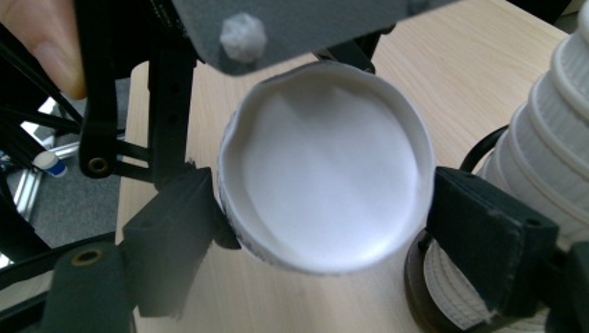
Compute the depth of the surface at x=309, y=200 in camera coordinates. 0.078 metres
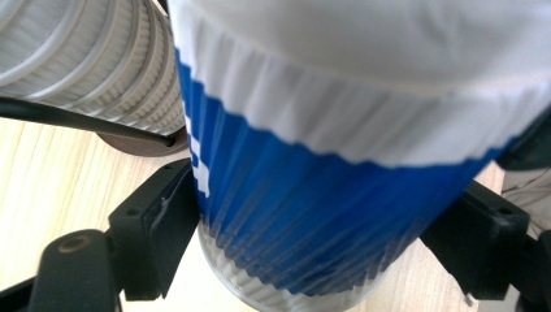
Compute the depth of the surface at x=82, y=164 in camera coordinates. 0.218 metres
